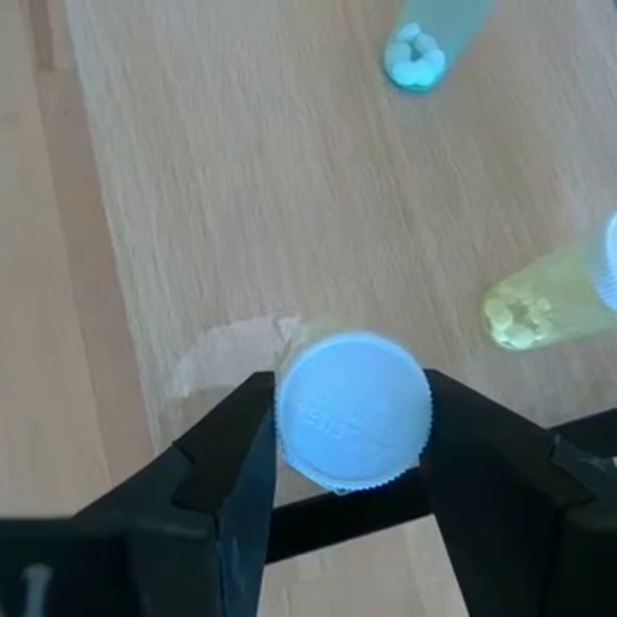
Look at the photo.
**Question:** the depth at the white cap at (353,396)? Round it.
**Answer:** Maybe 0.09 m.

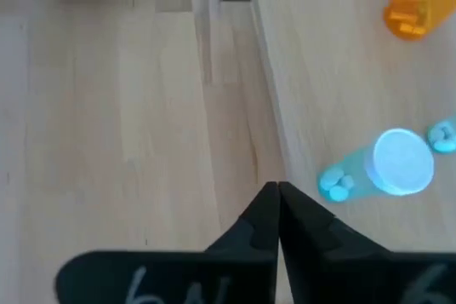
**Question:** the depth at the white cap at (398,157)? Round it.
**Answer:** Maybe 0.11 m.

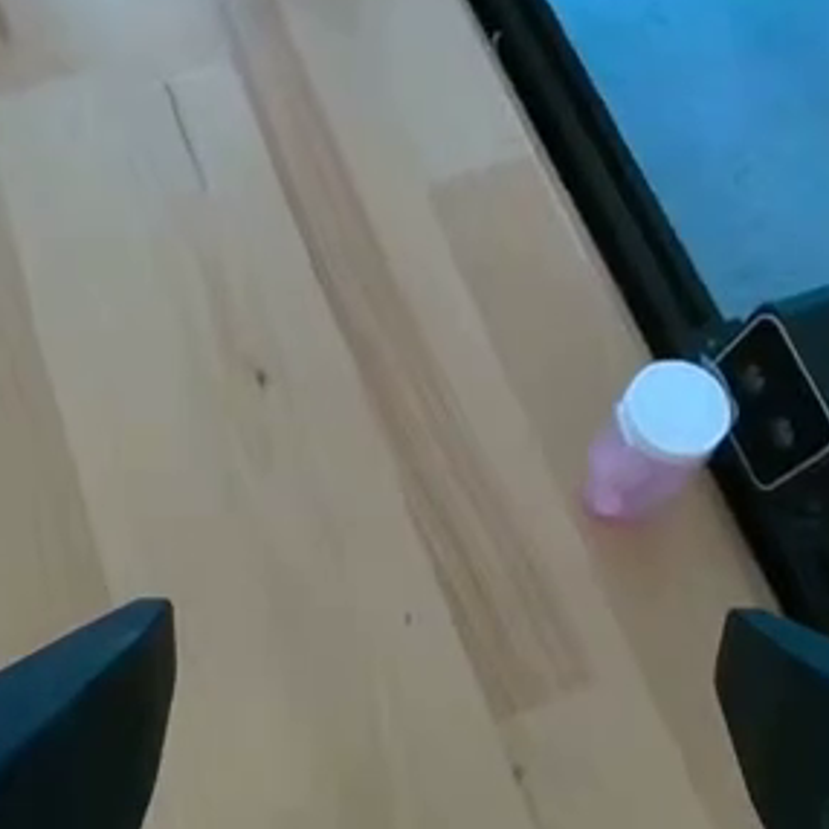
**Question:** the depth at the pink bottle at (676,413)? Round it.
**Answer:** Maybe 0.24 m.

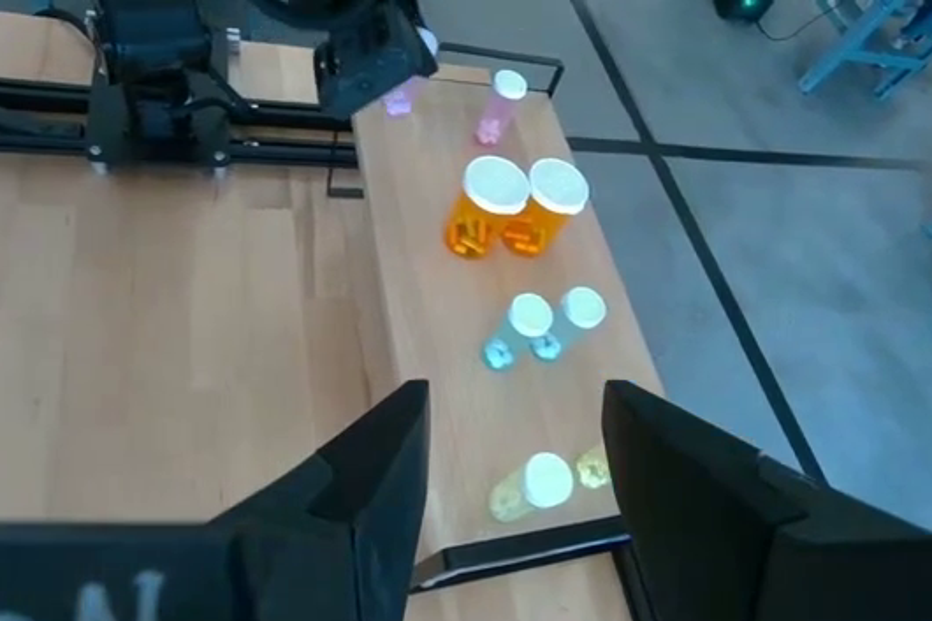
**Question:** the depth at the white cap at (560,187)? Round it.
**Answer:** Maybe 0.40 m.

